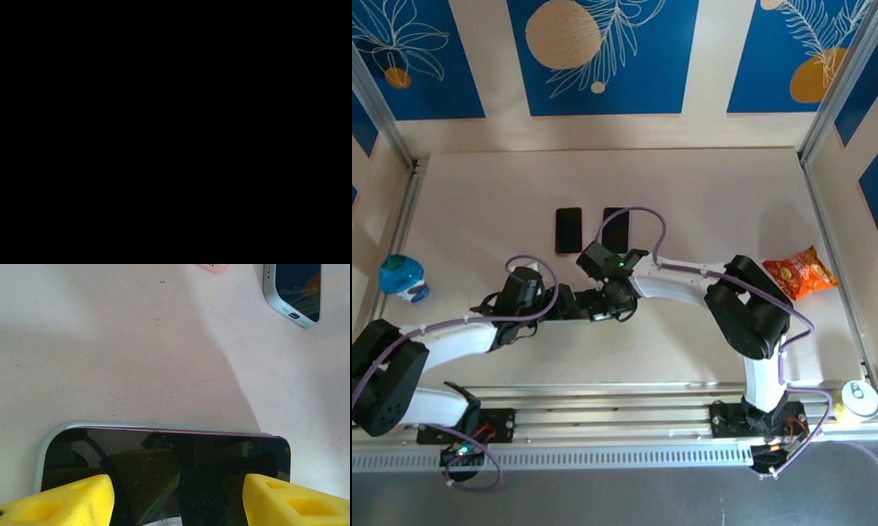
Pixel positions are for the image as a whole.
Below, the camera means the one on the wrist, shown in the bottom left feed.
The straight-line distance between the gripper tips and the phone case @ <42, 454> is 6 cm.
